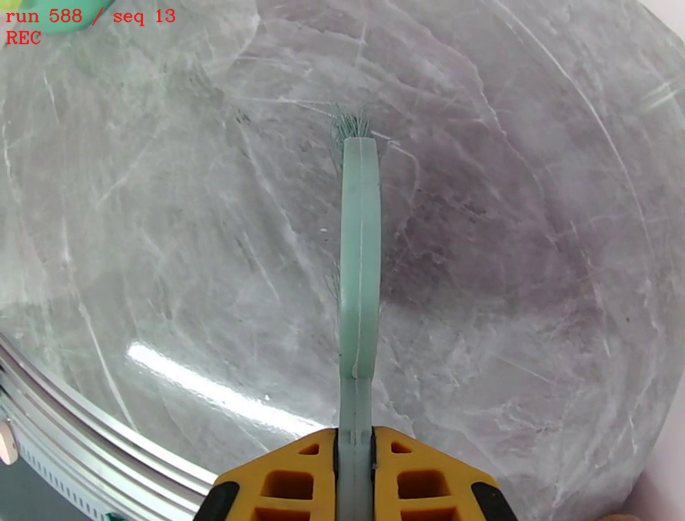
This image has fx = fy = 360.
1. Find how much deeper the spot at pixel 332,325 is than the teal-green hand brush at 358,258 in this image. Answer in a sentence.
The spot at pixel 332,325 is more remote from the camera than the teal-green hand brush at 358,258 by 6.6 inches.
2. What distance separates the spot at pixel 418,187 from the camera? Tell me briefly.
The depth of the spot at pixel 418,187 is 9.8 inches.
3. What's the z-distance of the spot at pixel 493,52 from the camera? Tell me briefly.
The spot at pixel 493,52 sits 10.0 inches from the camera.
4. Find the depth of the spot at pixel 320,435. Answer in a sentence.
The photo places the spot at pixel 320,435 at a depth of 3.3 inches.
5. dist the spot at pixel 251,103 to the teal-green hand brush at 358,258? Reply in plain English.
Straight-line distance, the spot at pixel 251,103 to the teal-green hand brush at 358,258: 8.9 inches.
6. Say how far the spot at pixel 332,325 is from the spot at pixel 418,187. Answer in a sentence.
The distance from the spot at pixel 332,325 to the spot at pixel 418,187 is 4.4 inches.
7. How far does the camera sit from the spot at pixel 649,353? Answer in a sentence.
The photo places the spot at pixel 649,353 at a depth of 9.6 inches.
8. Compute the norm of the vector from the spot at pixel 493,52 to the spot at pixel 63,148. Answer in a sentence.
The distance from the spot at pixel 493,52 to the spot at pixel 63,148 is 16.4 inches.
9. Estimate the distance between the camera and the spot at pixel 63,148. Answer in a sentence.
From the lens, the spot at pixel 63,148 is about 9.9 inches away.
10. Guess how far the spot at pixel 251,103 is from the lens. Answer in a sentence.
The spot at pixel 251,103 lies at roughly 9.9 inches from the camera.
